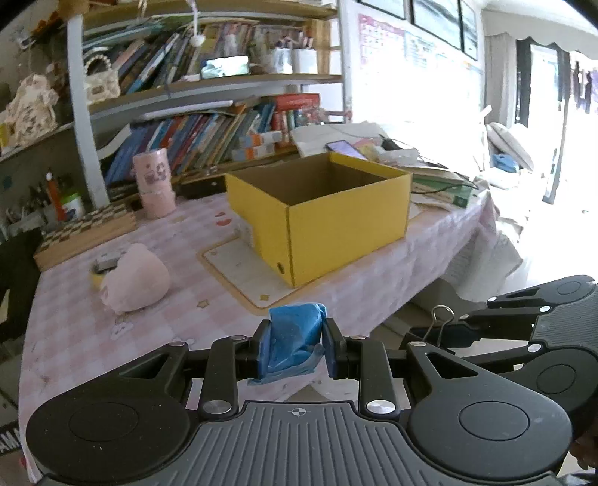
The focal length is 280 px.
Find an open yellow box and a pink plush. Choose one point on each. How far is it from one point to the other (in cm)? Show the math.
Open yellow box: pixel (317, 217), depth ≈ 34.9 cm
Pink plush: pixel (134, 278), depth ≈ 32.5 cm
Difference across the image ≈ 25.5 cm
Depth difference = 34.9 − 32.5 = 2.4 cm
Straight-line distance = √(difference across the image² + depth difference²) = √(25.5² + 2.4²) = 25.6 cm
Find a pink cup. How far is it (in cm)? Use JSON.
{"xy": [155, 187], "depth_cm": 59.8}
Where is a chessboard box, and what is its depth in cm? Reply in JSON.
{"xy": [86, 231], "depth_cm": 50.8}
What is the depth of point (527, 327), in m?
0.120
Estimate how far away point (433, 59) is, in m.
1.707
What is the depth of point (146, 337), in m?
0.312
